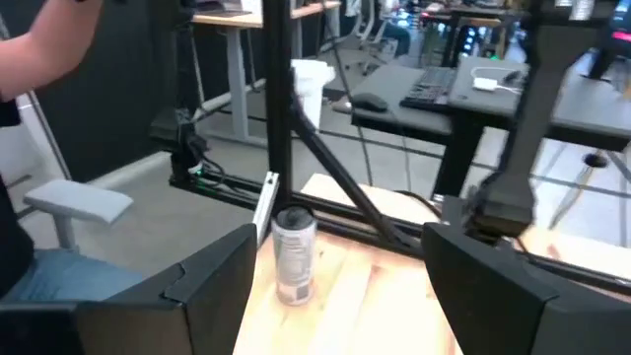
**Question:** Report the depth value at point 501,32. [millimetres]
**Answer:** Seen from the camera, point 501,32 lies at a depth of 3168 mm.

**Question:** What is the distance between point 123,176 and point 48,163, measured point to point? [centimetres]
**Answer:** The Euclidean distance from point 123,176 to point 48,163 measures 41.1 cm.

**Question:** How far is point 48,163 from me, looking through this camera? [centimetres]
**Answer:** Point 48,163 is at a depth of 181.2 cm.

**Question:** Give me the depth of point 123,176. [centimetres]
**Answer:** The distance between the lens and point 123,176 is 213.7 cm.

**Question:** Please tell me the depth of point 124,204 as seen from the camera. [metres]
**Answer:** Point 124,204 sits 0.721 m from the camera.

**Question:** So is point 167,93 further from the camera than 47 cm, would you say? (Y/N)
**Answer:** Y

